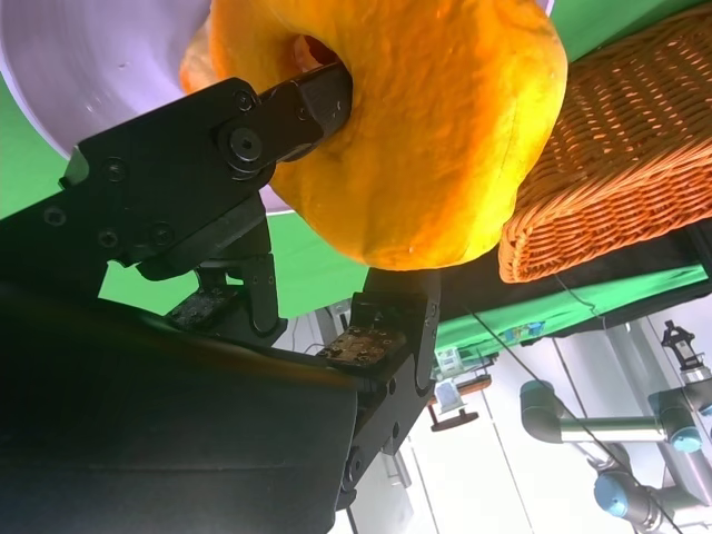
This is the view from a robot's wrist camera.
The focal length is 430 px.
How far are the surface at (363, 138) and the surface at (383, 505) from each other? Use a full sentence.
The surface at (383, 505) lies at a distance from the surface at (363, 138) of about 1340 millimeters.
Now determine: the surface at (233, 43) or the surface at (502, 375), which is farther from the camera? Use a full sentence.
In terms of distance to the camera, between the surface at (233, 43) and the surface at (502, 375) the larger belongs to the surface at (502, 375).
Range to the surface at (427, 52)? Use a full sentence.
Along the camera's viewing axis, the surface at (427, 52) is 91 millimeters out.
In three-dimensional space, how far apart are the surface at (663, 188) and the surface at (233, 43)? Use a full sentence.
distance from the surface at (663, 188) to the surface at (233, 43) is roughly 357 millimeters
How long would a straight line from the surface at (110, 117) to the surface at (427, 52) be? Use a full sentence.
The surface at (110, 117) and the surface at (427, 52) sit about 139 millimeters from each other.
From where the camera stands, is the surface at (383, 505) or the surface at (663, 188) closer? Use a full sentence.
Of the surface at (663, 188) and the surface at (383, 505), the one nearer the lens is the surface at (663, 188).
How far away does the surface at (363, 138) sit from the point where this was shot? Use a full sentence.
Measured from the camera, the surface at (363, 138) is 100 millimeters away.
